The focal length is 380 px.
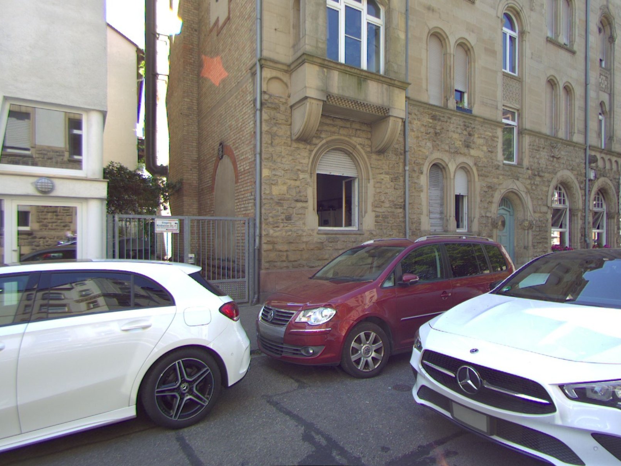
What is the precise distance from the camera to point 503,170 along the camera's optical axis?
533 inches

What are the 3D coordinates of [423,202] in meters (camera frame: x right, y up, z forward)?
(3.41, 0.88, 11.45)

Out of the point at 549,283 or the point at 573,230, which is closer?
the point at 549,283

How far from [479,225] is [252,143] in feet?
27.0

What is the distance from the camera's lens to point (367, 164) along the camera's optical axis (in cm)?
1032

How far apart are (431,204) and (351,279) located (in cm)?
812

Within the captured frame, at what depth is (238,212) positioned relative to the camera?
9.90 metres

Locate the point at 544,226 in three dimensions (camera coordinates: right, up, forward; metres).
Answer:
(9.25, 0.25, 14.93)

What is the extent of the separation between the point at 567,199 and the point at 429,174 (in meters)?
8.58

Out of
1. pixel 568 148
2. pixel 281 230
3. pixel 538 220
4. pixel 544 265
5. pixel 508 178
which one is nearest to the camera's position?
pixel 544 265

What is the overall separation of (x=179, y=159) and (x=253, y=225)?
6022 millimetres

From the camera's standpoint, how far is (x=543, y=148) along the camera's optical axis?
48.7 feet

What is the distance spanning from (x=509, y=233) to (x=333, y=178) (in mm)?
6992

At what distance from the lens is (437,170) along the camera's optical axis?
12.1 meters

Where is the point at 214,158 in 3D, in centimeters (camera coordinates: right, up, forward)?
(-289, 216, 1161)

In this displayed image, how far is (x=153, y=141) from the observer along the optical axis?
1785 centimetres

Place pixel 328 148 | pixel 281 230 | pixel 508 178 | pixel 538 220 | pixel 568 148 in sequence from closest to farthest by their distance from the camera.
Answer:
pixel 281 230, pixel 328 148, pixel 508 178, pixel 538 220, pixel 568 148

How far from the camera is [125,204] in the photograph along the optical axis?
1231 cm

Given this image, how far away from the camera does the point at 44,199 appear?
6.74m

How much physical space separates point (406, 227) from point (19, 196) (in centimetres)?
888

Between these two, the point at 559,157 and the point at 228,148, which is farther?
the point at 559,157

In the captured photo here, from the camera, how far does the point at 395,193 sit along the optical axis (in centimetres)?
1081
